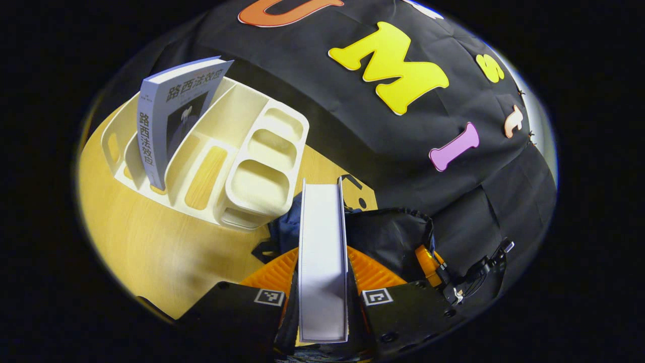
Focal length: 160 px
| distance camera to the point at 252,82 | 375 millimeters |
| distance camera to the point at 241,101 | 250 millimeters |
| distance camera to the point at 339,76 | 381 millimeters |
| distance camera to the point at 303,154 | 564 millimeters |
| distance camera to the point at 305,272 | 96 millimeters |
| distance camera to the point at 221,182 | 295 millimeters |
